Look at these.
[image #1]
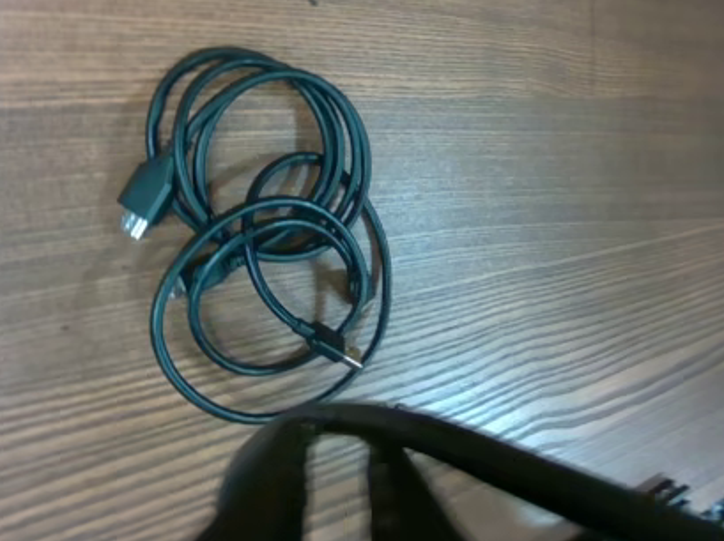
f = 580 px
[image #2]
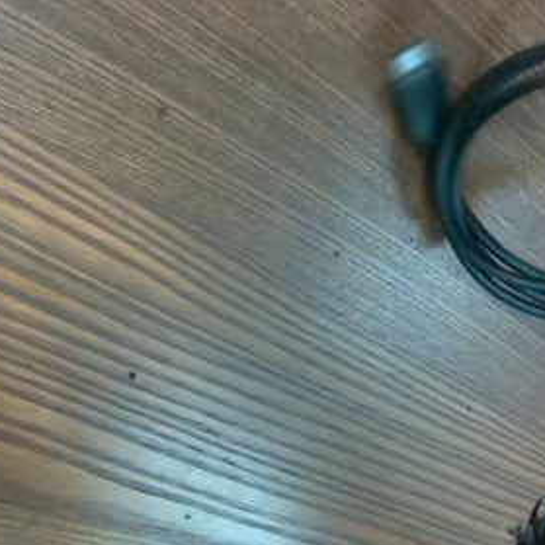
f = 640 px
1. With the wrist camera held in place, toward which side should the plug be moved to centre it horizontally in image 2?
Left
